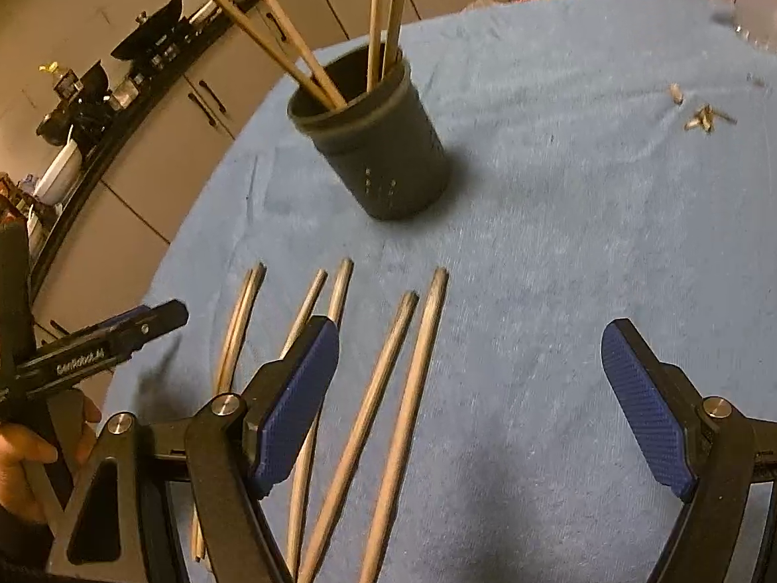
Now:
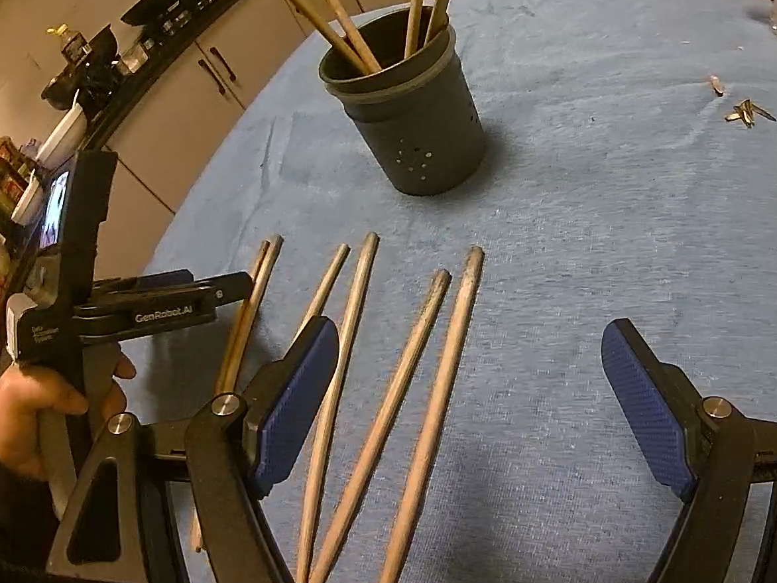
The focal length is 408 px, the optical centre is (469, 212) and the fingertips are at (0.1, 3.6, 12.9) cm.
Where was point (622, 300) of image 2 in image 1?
[579, 313]
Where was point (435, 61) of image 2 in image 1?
[392, 94]
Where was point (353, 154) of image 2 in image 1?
[331, 183]
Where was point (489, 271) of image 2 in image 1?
[453, 290]
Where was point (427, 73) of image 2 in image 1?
[385, 106]
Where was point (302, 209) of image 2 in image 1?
[284, 238]
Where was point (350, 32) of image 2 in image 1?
[315, 70]
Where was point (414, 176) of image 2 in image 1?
[382, 203]
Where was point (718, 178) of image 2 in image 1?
[677, 186]
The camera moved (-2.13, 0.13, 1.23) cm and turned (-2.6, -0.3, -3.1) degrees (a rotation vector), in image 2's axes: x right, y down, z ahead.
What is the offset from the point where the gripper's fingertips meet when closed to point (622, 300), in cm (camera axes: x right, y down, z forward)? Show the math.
In image 1: (579, 313)
Lens distortion: too large to triangulate
Estimated depth ≈ 19.1 cm
Right of the camera ≈ 7.6 cm
Down from the camera ≈ 4.4 cm
From the fingertips = (right, down, depth) − fingertips = (7.6, 4.4, 19.1) − (0.1, 3.6, 12.9) = (7.5, 0.8, 6.2) cm
If I closed now, would that point be between the fingertips? no
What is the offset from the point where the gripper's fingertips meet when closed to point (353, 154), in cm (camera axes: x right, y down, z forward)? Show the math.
In image 1: (331, 183)
Lens distortion: too large to triangulate
Estimated depth ≈ 32.1 cm
Right of the camera ≈ -9.4 cm
Down from the camera ≈ -4.7 cm
From the fingertips = (right, down, depth) − fingertips = (-9.4, -4.7, 32.1) − (0.1, 3.6, 12.9) = (-9.5, -8.3, 19.2) cm
If I closed now, would that point be between the fingertips? no
